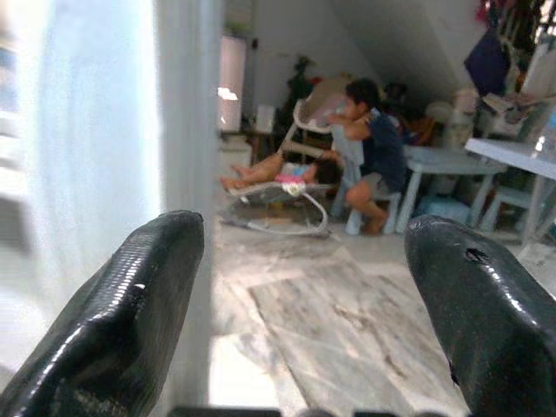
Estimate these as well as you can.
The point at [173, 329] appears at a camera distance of 3.0 inches.
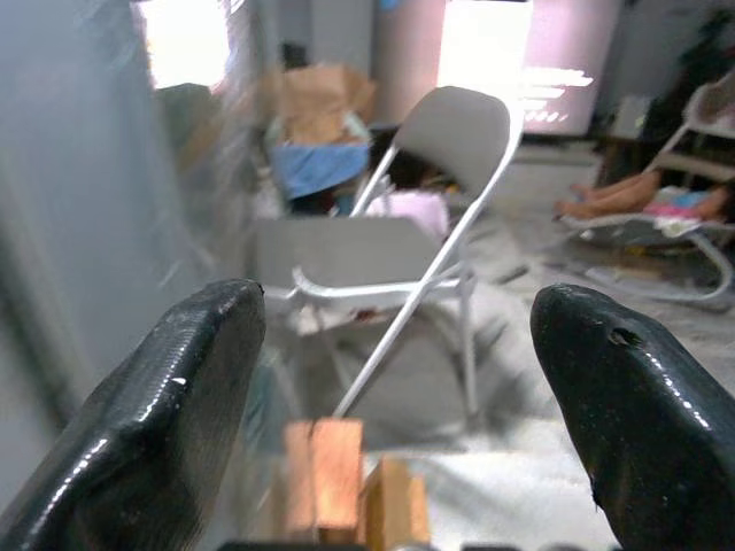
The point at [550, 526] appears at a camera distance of 35.3 inches.
